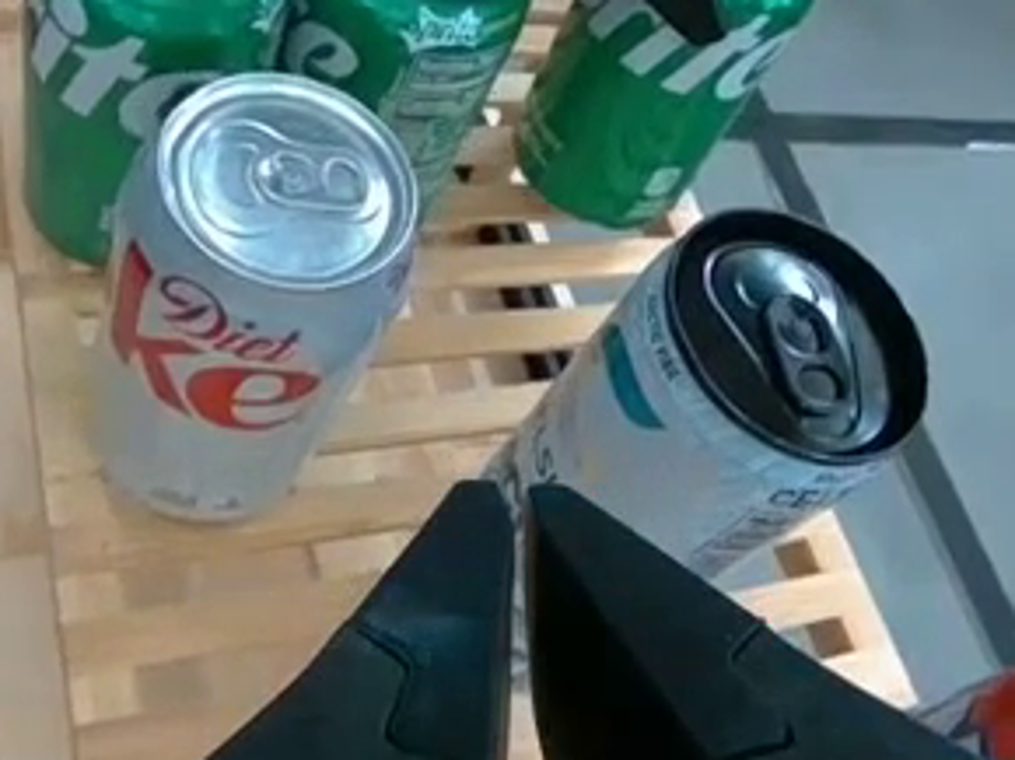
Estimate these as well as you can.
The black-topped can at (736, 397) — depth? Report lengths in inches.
7.7in

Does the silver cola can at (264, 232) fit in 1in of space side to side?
Nope

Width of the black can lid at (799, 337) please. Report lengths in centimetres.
5.3cm

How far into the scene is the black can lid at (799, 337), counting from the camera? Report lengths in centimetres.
20.7cm

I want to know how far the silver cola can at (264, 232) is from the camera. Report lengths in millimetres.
226mm

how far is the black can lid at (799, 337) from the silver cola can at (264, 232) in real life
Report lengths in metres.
0.104m

